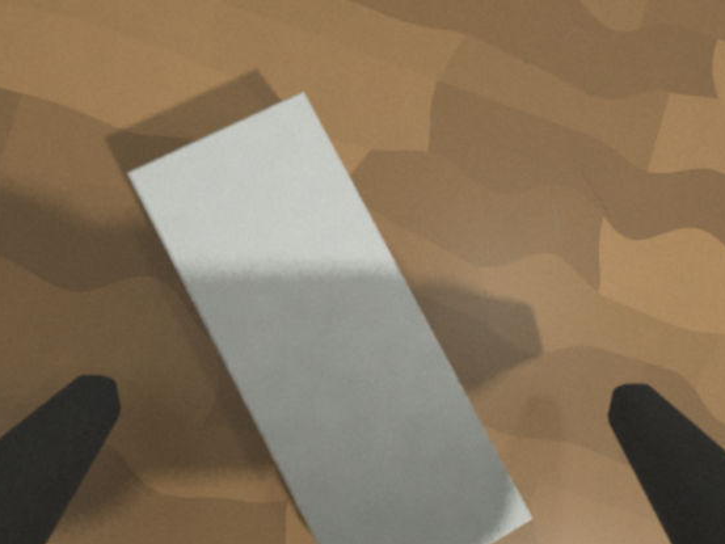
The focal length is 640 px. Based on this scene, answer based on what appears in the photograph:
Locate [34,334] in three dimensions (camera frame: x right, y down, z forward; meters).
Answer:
(-0.068, 0.013, 0.135)

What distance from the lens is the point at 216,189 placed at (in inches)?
4.67

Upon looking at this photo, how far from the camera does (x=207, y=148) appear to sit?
0.120 metres

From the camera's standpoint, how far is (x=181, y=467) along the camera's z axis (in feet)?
0.436

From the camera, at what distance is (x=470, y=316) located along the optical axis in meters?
0.142

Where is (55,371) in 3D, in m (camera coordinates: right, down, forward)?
(-0.064, 0.021, 0.134)

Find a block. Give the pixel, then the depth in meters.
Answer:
[329,351], 0.116 meters

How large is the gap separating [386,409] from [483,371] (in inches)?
1.33

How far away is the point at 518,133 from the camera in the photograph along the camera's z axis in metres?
0.148

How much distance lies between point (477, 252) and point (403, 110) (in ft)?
0.122

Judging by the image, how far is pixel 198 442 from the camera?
13.4 centimetres

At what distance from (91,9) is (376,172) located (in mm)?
74

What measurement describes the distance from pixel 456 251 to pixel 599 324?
0.121 feet

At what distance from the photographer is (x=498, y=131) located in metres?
0.148

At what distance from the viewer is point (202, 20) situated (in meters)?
0.147
